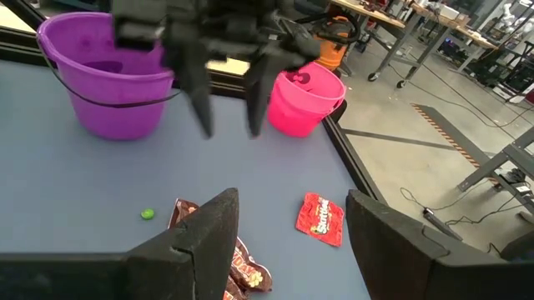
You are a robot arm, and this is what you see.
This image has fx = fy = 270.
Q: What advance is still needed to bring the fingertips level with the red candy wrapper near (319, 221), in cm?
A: Something like 25.8cm.
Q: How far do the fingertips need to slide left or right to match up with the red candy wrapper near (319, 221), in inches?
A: About 2.7in right, I think.
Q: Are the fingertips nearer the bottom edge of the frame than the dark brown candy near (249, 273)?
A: No.
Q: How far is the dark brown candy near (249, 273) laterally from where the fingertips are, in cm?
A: Looks like 3.4cm left.
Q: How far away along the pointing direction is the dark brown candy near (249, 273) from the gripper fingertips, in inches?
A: 5.7in or so.
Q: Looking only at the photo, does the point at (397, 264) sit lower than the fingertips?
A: Yes.
